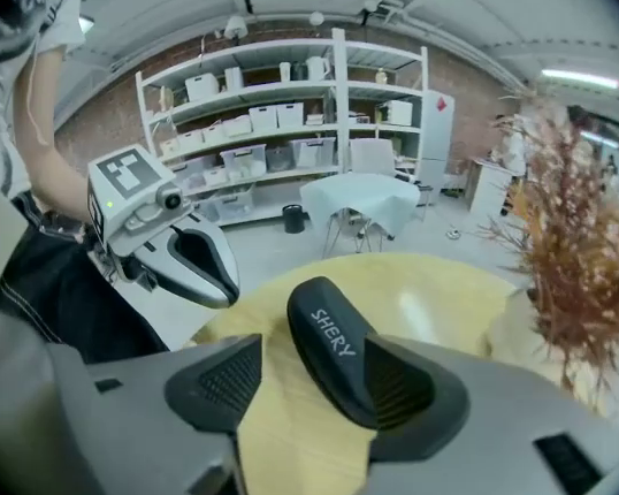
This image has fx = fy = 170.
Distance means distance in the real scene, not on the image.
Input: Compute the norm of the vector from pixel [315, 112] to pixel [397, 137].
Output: 3.5 ft.
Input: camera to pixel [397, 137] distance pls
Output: 6.0 ft.
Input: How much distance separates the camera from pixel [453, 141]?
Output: 7.1 ft.
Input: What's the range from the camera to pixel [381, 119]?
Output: 5.3 ft.
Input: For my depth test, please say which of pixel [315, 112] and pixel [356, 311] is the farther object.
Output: Pixel [315, 112].
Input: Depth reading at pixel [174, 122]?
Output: 4.9 ft.
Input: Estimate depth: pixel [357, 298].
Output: 0.8 ft.
